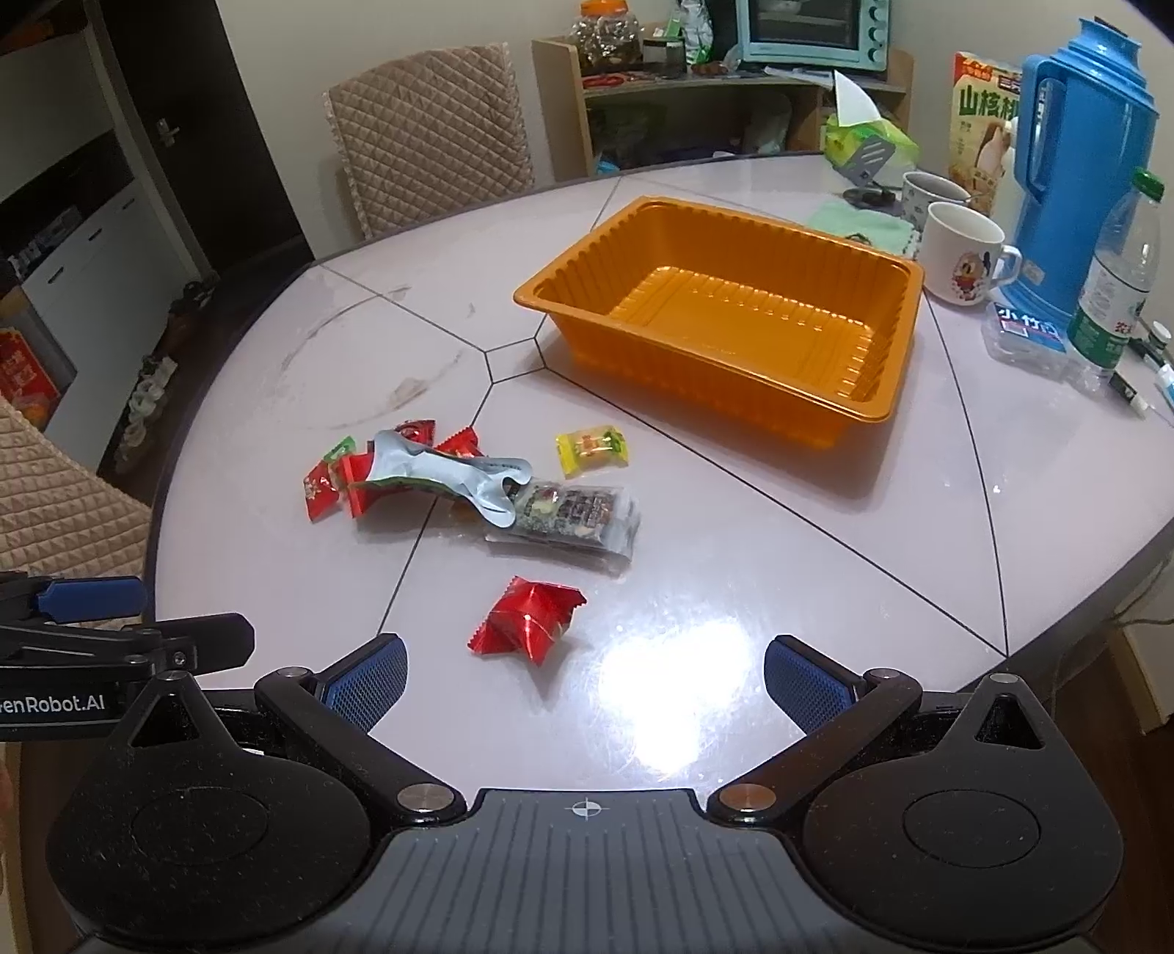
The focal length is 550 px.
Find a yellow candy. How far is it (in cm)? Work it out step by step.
Position in the image: (591, 449)
Edge pixels: (559, 458), (626, 442)
Size in pixels = sqrt((626 - 559)^2 + (458 - 442)^2) = 69 px
Physical size: about 4.6 cm
Depth = focal length * physical size / size in pixels = 550 * 4.6 / 69 = 36.7 cm
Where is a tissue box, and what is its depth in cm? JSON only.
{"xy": [844, 137], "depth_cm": 58.9}
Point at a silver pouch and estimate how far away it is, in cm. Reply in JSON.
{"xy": [440, 473], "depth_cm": 32.3}
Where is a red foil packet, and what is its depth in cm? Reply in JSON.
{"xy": [527, 618], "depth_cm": 25.8}
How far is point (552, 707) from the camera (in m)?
0.276
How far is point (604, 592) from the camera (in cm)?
31.1
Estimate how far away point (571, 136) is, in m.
1.026
